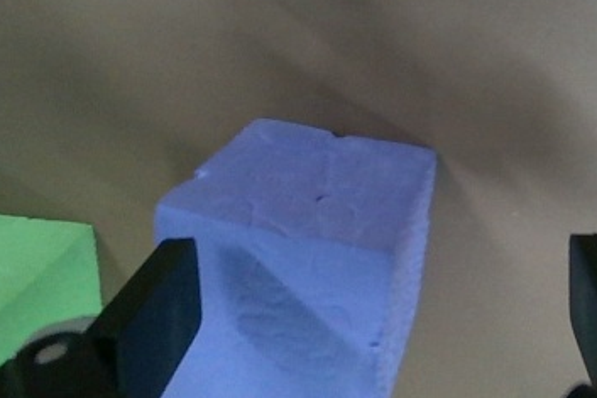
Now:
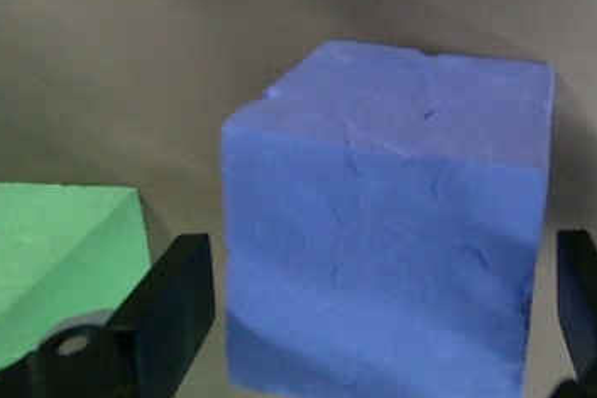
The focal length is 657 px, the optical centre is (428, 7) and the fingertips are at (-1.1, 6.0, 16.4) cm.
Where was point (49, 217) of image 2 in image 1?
[15, 248]
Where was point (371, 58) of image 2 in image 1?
[288, 138]
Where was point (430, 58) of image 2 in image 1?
[337, 140]
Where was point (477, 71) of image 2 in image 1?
[372, 155]
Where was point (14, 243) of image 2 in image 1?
out of view
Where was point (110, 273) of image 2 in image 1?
[66, 301]
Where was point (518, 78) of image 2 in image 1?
[403, 162]
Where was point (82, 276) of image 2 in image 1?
[41, 303]
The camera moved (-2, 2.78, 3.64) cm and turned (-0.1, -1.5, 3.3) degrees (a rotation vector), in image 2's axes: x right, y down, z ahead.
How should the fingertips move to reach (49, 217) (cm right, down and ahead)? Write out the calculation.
In image 1: (15, 248)
Lens distortion: small
With the camera's turn undone = (15, 248) rotated by (0.1, 1.5, -3.3) degrees = (53, 265)
Shift in y = 265 - 217 = 48 px
Pixels from centre = 265 - 7 = 258 px
Depth = (focal length * move down - pixels from centre * move ahead) / shift = (657 * 2.78 - 258 * 3.64) / 48 = (1826.46 - 939.12) / 48 = 887.34 / 48 = 18.5 cm
Right of the camera: about -10.8 cm
Down from the camera: about 6.0 cm
Offset = (right, down, depth) - fingertips = (-10.8, 6.0, 18.5) - (-1.1, 6.0, 16.4) = (-9.7, 0.0, 2.1) cm
Would closing now pinch that exact spot? no
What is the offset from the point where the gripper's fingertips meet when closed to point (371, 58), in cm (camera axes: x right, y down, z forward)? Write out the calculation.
In image 1: (288, 138)
Lens distortion: small
With the camera's turn undone = (288, 138) rotated by (0.1, 1.5, -3.3) degrees = (314, 143)
Shift in y = 143 - 58 = 85 px
Pixels from centre = 143 - 7 = 136 px
Depth = (focal length * move down - pixels from centre * move ahead) / shift = (657 * 2.78 - 136 * 3.64) / 85 = (1826.46 - 495.04) / 85 = 1331.42 / 85 = 15.7 cm
Right of the camera = (x - centre x) * depth / focal length = (371 - 428) * 15.7 / 657 = -1.4 cm
Down from the camera = (y - centre y) * depth / focal length = (58 - 7) * 15.7 / 657 = 1.2 cm
Offset = (right, down, depth) - fingertips = (-1.4, 1.2, 15.7) - (-1.1, 6.0, 16.4) = (-0.3, -4.8, -0.7) cm
Would closing now pinch that exact spot? no
